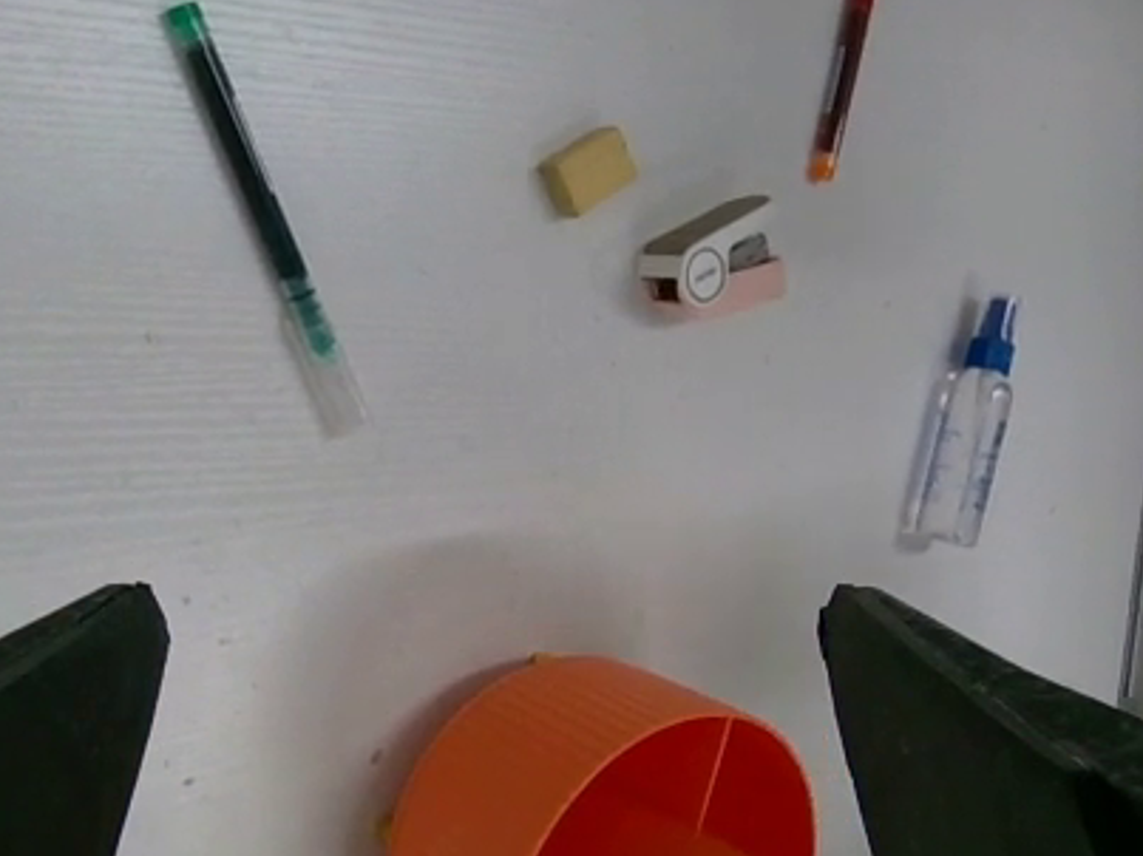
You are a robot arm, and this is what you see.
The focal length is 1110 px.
> Reading the photo left to right like a line of English text, do you come to the blue-capped bottle @ 954,486 before or after the photo's centre?
after
> Where should a highlight box go to cover the blue-capped bottle @ 954,486, left or right?
right
